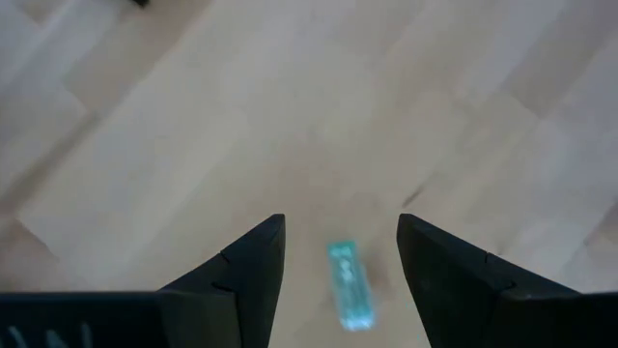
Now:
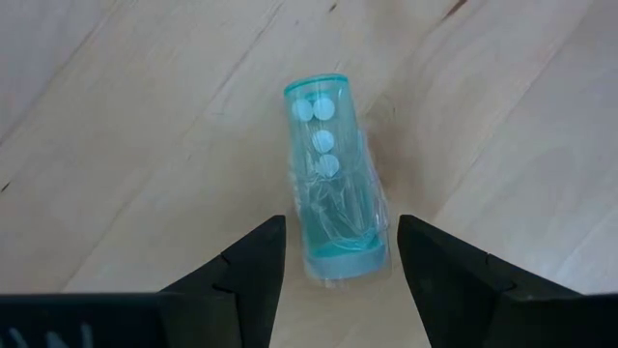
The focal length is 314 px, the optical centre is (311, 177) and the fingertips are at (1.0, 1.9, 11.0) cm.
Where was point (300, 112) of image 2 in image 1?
[335, 253]
